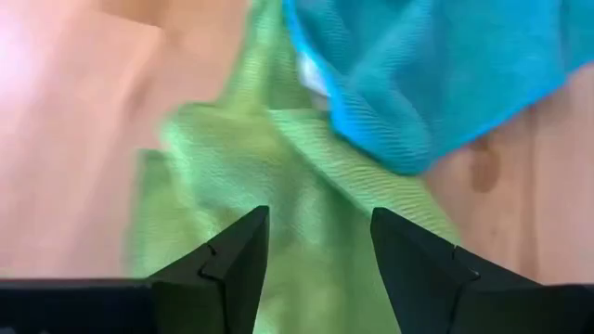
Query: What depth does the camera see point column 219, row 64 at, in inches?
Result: 7 in
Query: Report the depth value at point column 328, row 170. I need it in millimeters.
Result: 139 mm
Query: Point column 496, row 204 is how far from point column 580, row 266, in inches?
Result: 2 in
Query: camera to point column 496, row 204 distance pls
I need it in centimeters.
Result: 17 cm
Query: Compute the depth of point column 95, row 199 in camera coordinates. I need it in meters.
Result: 0.15 m
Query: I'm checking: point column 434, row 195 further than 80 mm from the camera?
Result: yep
